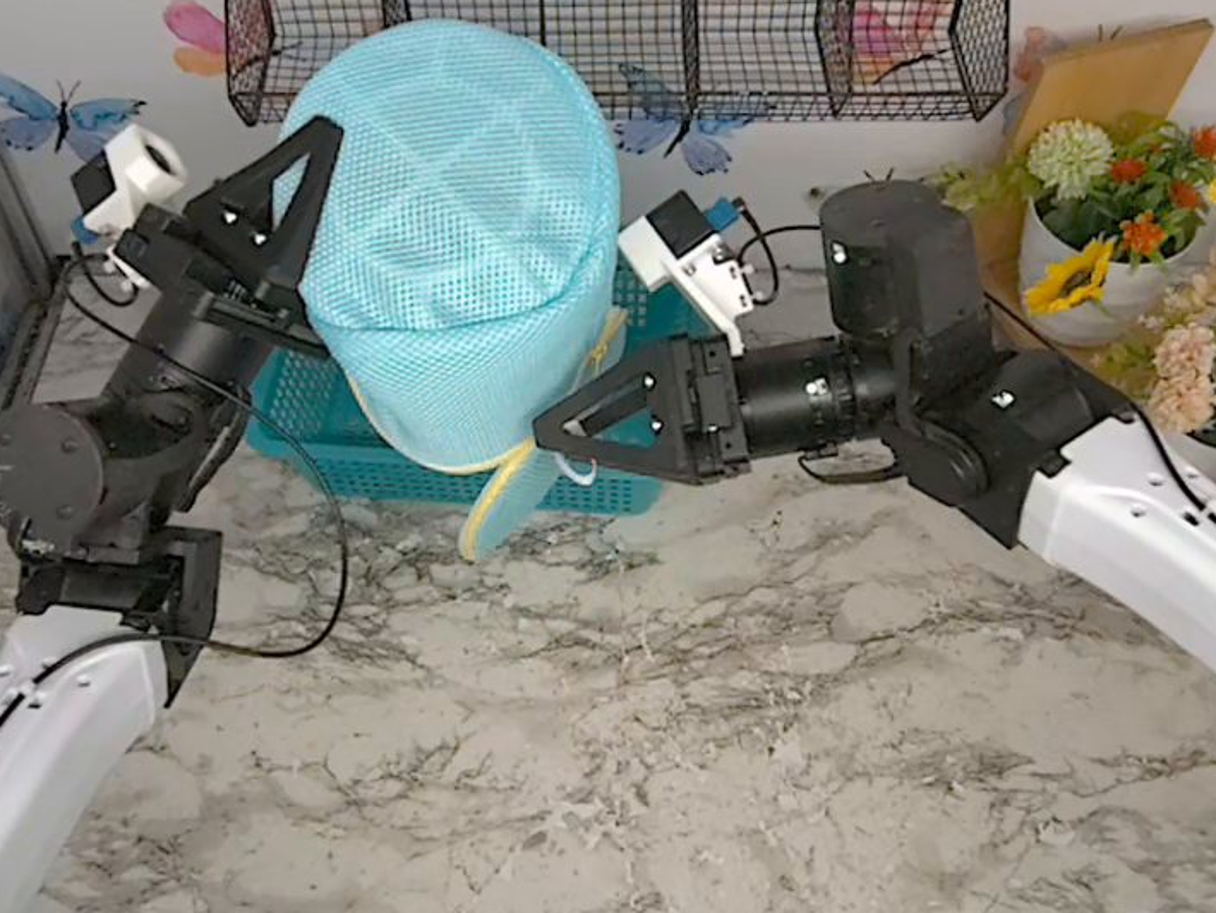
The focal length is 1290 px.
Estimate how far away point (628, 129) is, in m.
1.151
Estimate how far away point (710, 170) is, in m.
1.178
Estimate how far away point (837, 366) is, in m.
0.649
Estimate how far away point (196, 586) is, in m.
0.603
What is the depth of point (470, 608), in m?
1.006
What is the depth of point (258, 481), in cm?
109.4
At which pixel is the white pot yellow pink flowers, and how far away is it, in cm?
(1201, 352), 87.0 cm
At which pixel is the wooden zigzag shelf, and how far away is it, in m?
(1137, 78), 0.999 m
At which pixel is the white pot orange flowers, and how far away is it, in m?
(1110, 211), 0.992 m
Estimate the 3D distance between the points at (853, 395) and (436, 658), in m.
0.464
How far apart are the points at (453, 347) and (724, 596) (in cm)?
50.3
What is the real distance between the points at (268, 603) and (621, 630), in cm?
27.7
